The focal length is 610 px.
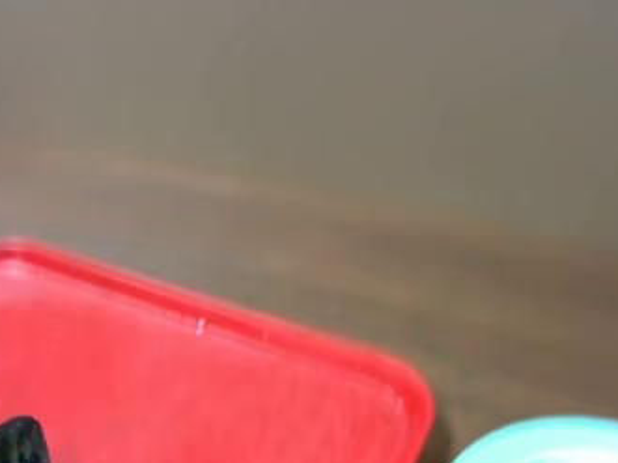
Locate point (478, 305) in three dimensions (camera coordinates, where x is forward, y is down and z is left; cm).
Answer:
(48.2, 5.9, -13.8)

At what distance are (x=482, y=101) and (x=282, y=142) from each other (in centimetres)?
22.3

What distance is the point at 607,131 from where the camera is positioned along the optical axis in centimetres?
53.7

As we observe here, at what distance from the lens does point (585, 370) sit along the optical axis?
409 mm

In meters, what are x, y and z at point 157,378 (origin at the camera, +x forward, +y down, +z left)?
(0.395, 0.094, 0.096)

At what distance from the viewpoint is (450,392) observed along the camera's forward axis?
1.274 feet

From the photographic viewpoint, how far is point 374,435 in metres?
0.352

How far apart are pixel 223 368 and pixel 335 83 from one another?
1.111 ft

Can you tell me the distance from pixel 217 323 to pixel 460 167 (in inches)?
11.99

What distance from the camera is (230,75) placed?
667 mm

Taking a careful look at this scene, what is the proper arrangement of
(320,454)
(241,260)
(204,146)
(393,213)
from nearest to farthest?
1. (320,454)
2. (241,260)
3. (393,213)
4. (204,146)

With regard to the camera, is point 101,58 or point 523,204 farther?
point 101,58

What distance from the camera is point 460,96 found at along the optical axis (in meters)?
0.577

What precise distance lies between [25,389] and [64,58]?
1.613 ft

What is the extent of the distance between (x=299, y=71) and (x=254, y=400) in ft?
1.225

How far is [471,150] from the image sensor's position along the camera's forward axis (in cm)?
59.5

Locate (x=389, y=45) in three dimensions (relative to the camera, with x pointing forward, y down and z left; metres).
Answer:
(0.585, -0.181, -0.079)

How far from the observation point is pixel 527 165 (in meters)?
0.580

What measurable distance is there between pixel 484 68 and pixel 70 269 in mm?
406

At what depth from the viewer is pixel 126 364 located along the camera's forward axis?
406 millimetres

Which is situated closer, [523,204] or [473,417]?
[473,417]

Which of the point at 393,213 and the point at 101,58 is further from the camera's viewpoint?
the point at 101,58

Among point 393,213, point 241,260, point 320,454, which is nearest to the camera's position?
point 320,454
